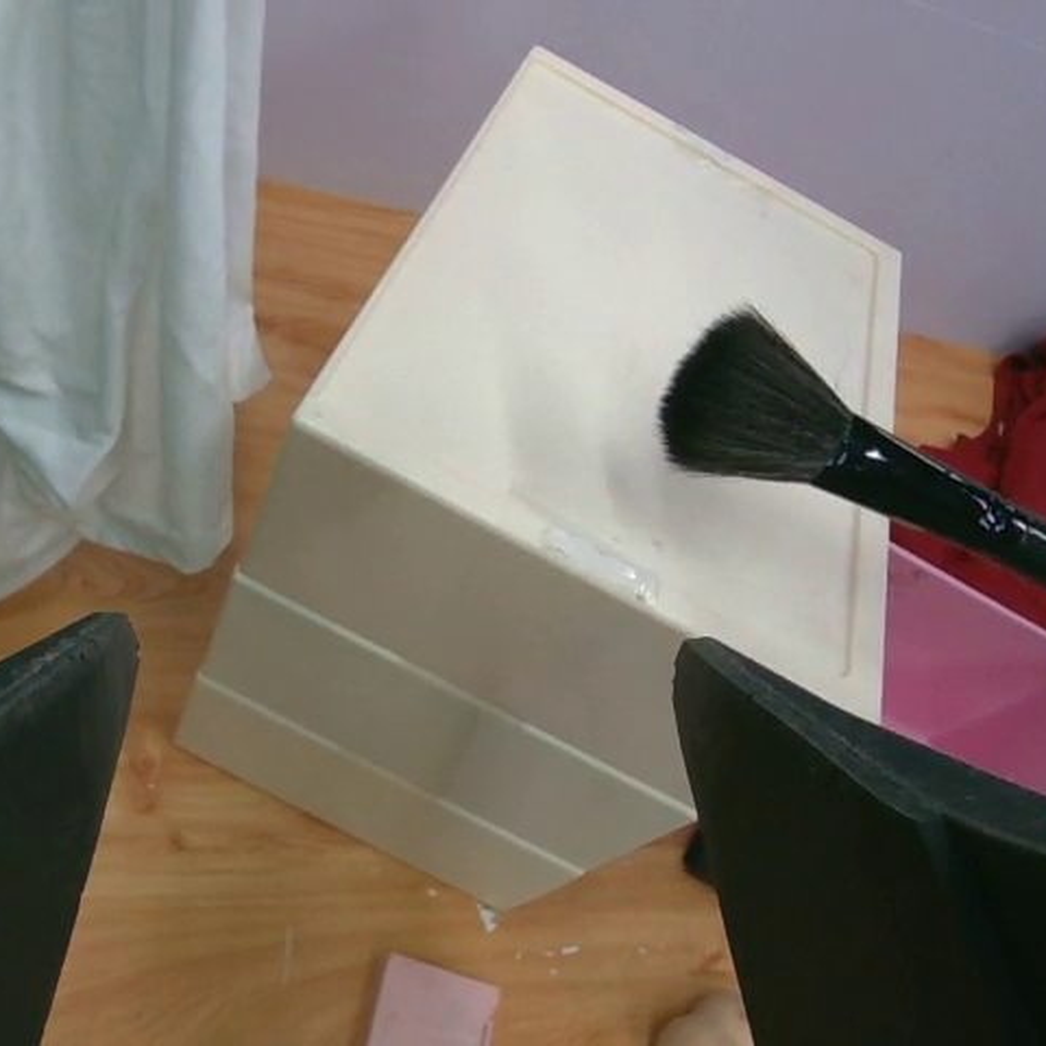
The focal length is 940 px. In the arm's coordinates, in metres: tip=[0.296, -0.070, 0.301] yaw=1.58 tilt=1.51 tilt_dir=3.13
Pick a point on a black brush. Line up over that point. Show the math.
Black brush: pixel (759, 423)
Spot straight below the gripper: (180, 987)
Gap right in the picture ≈ 0.083 m
Gap up in the picture ≈ 0.073 m
Picture right, in the arm's axes = (cos(yaw), sin(yaw)) = (cos(1.58), sin(1.58)) = (-0.009, 1.000)
Picture up, in the arm's axes = (-sin(yaw), cos(yaw)) = (-1.000, -0.009)
Move = gap right * picture right + gap up * picture up = 0.083 * (-0.009, 1.000) + 0.073 * (-1.000, -0.009) = (-0.074, 0.082) m
New position = tip + move = (0.296, -0.070) + (-0.074, 0.082) = (0.222, 0.012) m
Distance to move = sqrt((-0.074)^2 + 0.082^2) = 0.110 m
Already lined up (within 0.02 m)? 0.110 >= 0.02, so no
